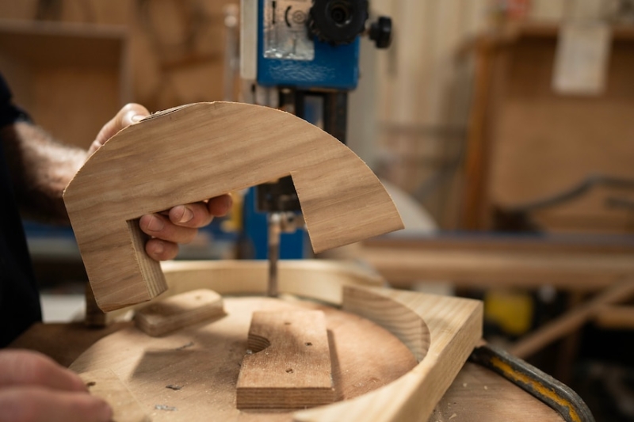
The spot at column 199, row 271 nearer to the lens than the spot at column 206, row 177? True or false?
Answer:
False
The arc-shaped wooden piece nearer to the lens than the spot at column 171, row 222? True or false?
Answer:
True
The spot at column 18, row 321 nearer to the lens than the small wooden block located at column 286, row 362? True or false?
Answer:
False
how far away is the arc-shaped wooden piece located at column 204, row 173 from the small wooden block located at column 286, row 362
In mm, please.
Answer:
222 millimeters
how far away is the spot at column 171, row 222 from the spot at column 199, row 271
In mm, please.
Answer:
200 millimeters
